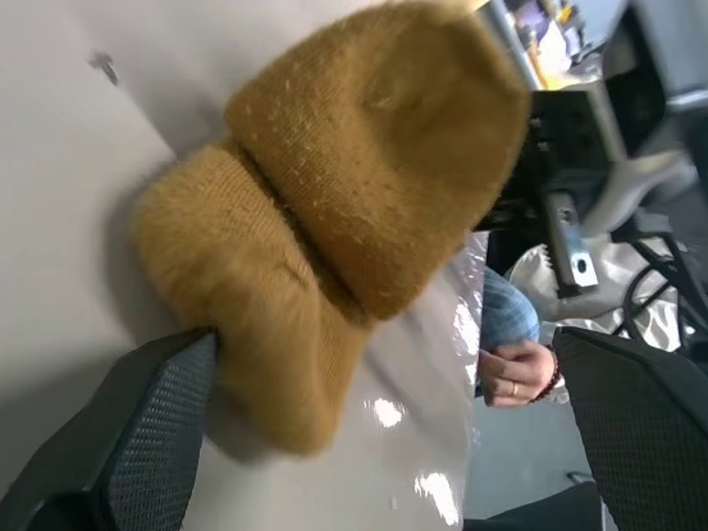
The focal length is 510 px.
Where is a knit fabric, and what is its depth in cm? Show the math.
Position in the image: (298, 230)
Endpoints: (230, 133), (433, 271)
Span in the image = √((433 - 230)² + (271 - 133)²) = 245 px
Physical span ≈ 6.2 cm
Distance = focal length × physical span / span in the image = 510 × 6.2 / 245 = 12.9 cm
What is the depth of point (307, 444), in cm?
11.8
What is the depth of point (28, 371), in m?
0.08
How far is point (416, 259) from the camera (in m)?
0.13
